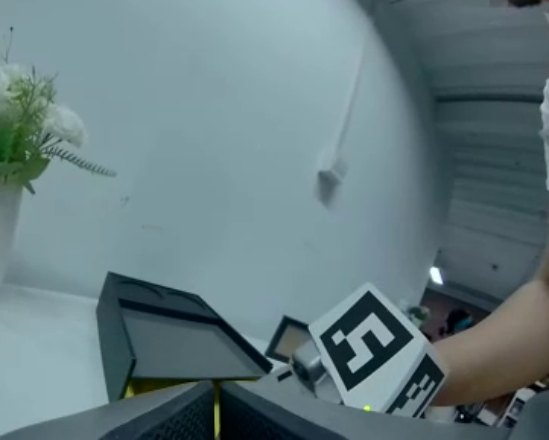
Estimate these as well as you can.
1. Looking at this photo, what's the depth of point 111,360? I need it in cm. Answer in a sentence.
Point 111,360 appears at a camera distance of 18 centimetres.
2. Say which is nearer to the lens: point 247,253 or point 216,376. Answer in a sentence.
Depth-wise, of point 247,253 and point 216,376, the nearer is point 216,376.
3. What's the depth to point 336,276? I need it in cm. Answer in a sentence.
The camera is separated from point 336,276 by 94 centimetres.
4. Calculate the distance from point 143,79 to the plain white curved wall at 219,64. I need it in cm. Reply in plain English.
Straight-line distance, point 143,79 to the plain white curved wall at 219,64: 19 centimetres.
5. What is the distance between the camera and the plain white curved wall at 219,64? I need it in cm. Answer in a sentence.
Measured from the camera, the plain white curved wall at 219,64 is 51 centimetres away.
